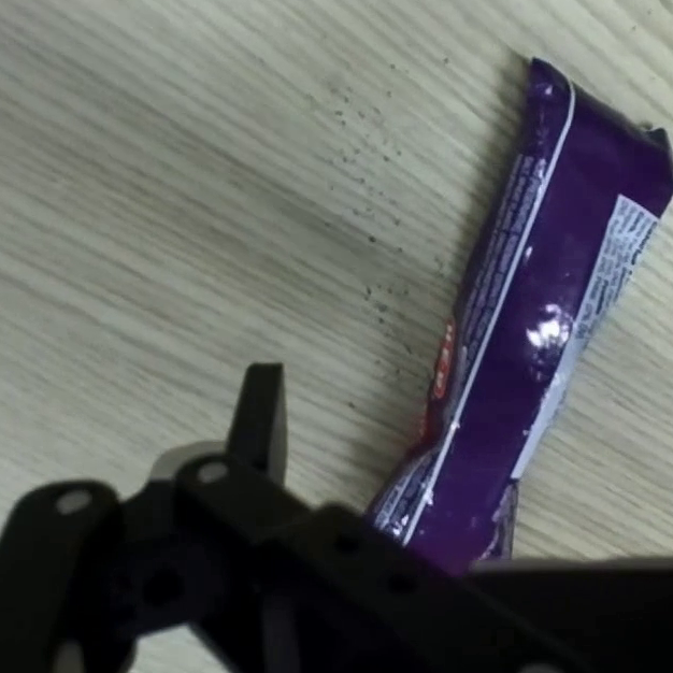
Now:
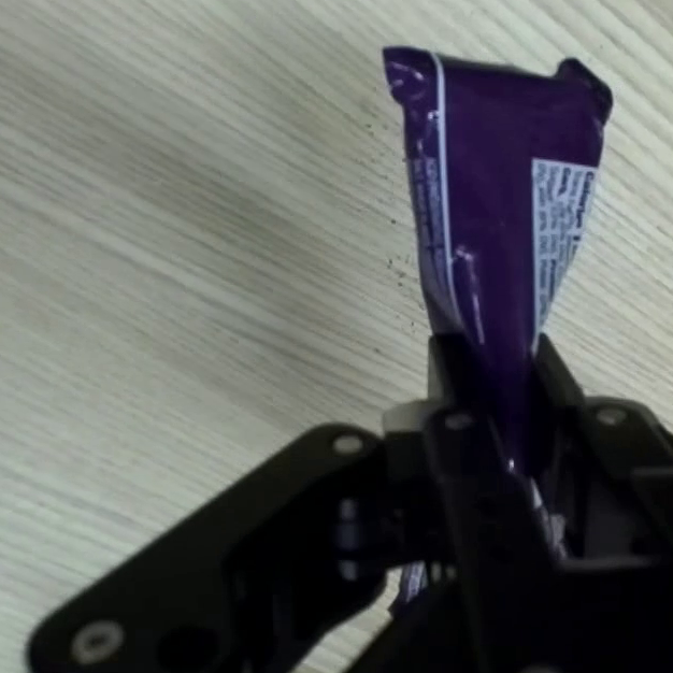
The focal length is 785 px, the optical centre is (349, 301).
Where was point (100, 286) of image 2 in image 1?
out of view
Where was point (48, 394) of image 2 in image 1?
out of view
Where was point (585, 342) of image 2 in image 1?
[623, 397]
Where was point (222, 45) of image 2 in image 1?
[141, 3]
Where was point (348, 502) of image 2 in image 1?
on the gripper
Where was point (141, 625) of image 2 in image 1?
on the gripper
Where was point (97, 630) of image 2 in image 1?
on the gripper
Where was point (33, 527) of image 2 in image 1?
out of view
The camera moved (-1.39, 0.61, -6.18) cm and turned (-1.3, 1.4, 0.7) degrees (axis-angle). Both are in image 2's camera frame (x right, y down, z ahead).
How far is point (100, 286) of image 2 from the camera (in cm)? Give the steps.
Match in image 1: out of view, so can't triangulate
Depth ≈ 25.4 cm
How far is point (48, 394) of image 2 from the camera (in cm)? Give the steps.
Match in image 1: out of view, so can't triangulate
Depth ≈ 26.3 cm
